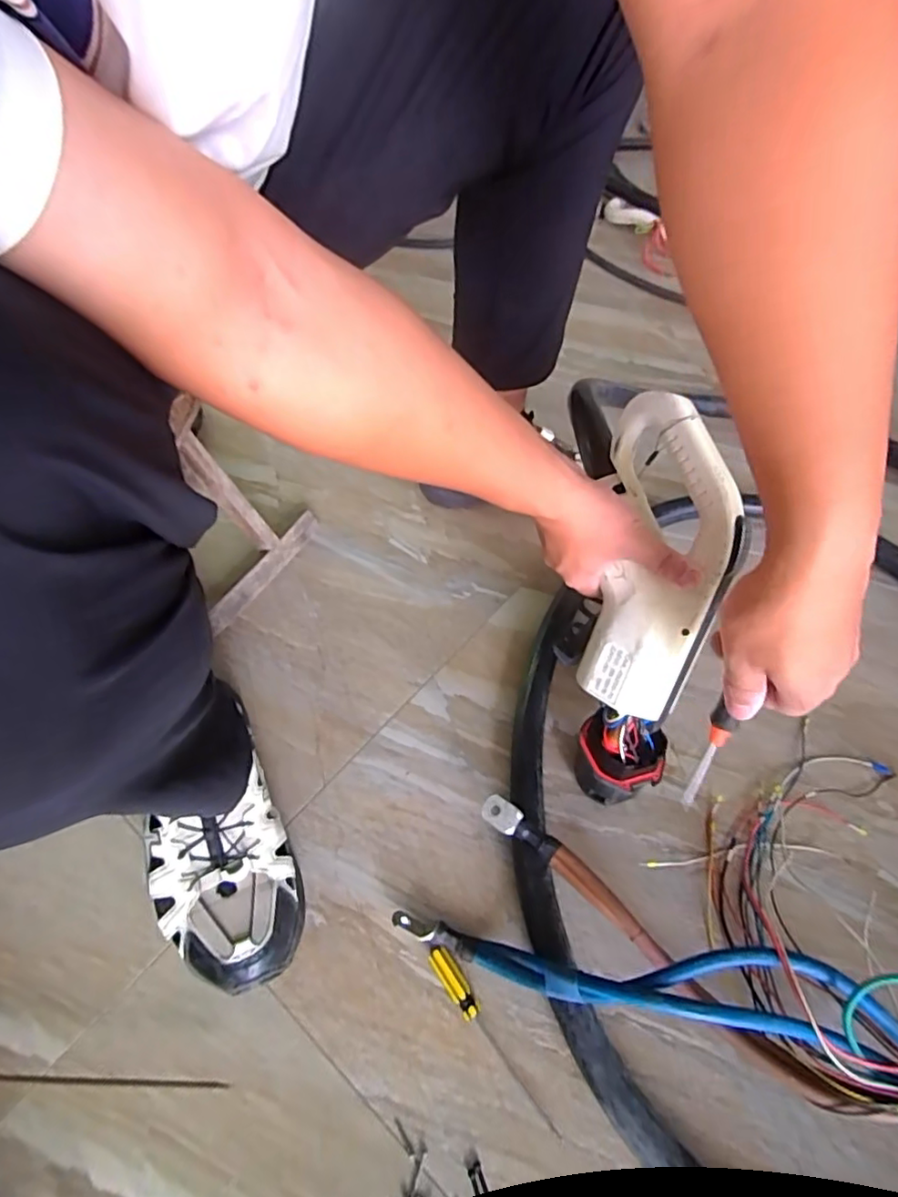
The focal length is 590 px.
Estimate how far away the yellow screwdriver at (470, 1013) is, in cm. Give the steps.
Opposite edges: (442, 946), (557, 1138)
Physical size across the line of sight ≈ 16.7 cm
Size in pixels = √((557 − 442)² + (1138 − 946)²) = 224 px
Distance from the camera = focal length × physical size ÷ size in pixels = 590 × 16.7 ÷ 224 = 44.0 cm
